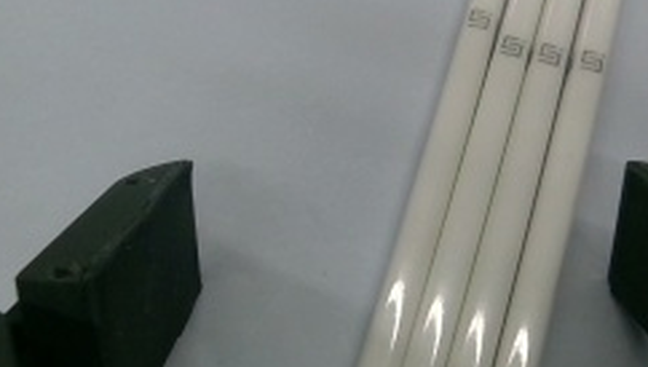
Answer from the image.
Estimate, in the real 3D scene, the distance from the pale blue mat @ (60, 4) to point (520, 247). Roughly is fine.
~0.11 meters

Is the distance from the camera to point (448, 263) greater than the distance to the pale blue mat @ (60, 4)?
No

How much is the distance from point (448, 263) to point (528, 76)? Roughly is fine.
~0.04 meters

